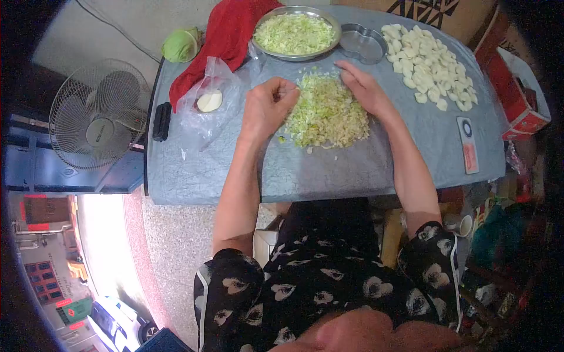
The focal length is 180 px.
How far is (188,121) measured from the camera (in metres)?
0.34

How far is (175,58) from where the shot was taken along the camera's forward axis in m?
0.35

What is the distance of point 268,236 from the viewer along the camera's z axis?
2.166 ft

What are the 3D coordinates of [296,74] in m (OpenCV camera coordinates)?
(0.032, -0.229, 0.367)

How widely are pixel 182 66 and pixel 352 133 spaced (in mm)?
526

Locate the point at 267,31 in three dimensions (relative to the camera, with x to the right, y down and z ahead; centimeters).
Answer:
(-3.3, -32.1, 31.0)

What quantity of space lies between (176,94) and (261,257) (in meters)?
0.62

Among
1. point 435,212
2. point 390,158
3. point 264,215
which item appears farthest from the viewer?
point 264,215

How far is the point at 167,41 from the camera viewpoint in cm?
31.4

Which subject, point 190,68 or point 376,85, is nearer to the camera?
point 376,85

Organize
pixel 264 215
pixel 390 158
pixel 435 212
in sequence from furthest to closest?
pixel 264 215 > pixel 390 158 > pixel 435 212

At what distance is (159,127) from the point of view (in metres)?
0.39

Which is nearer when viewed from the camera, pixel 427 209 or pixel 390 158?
pixel 427 209

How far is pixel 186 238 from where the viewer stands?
1181mm

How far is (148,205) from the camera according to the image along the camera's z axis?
1219 mm

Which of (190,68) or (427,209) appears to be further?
(190,68)

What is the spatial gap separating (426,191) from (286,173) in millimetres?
286

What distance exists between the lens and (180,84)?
0.35 metres

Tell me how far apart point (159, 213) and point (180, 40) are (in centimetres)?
132.7

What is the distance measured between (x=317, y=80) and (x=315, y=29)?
0.16m

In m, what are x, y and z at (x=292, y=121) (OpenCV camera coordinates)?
(0.022, -0.107, 0.352)

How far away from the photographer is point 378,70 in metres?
0.34

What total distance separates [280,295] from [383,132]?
374 mm
